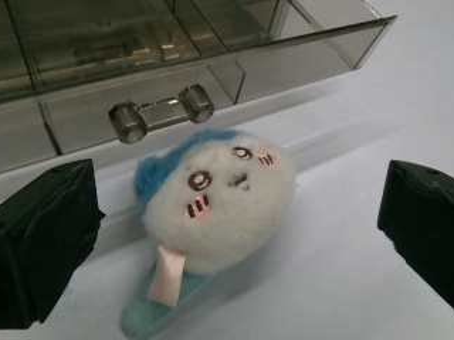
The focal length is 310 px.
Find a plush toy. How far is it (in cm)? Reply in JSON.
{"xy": [219, 203], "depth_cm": 10.5}
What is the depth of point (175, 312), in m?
0.113
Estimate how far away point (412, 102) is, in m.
0.202
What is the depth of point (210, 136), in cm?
12.5
